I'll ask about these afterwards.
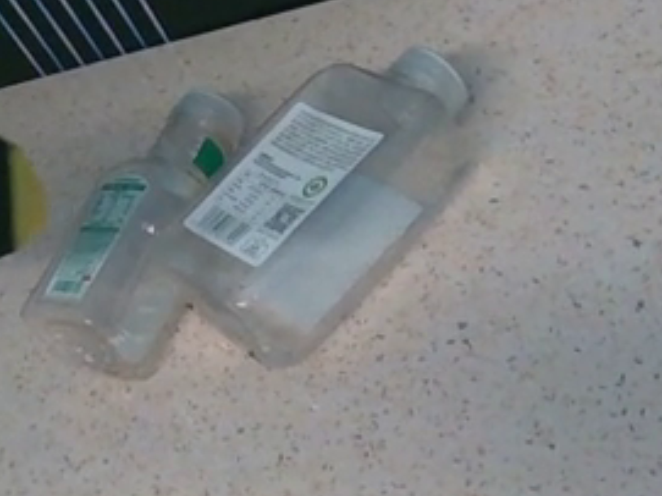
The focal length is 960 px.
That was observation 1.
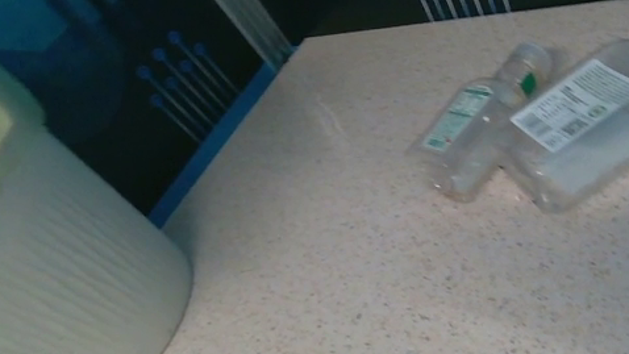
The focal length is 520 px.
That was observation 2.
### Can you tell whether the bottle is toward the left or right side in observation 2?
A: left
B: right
B

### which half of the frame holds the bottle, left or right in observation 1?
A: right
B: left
B

